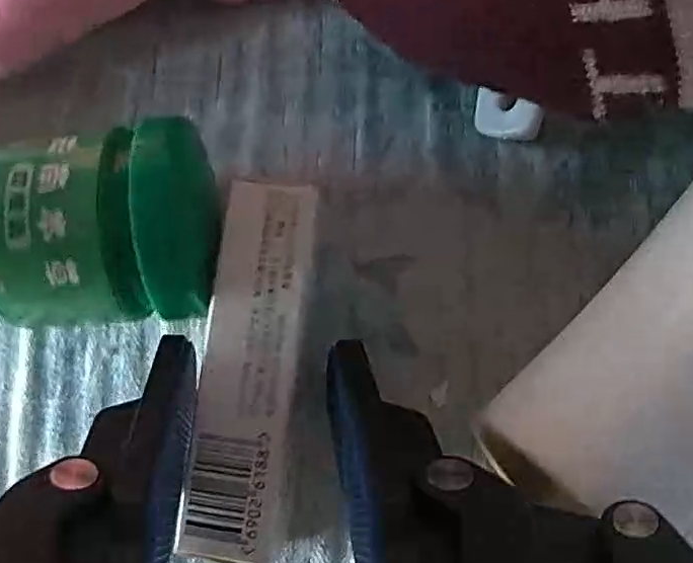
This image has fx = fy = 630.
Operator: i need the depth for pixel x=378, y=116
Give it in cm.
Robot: about 16.0 cm
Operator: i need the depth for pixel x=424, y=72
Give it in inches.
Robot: about 6.4 in
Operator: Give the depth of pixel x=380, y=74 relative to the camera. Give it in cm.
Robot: about 16.3 cm
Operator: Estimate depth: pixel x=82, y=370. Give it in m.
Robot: about 0.144 m
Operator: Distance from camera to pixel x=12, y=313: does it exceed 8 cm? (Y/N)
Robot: Y
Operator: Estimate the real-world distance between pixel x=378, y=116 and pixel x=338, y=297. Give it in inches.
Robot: about 1.9 in
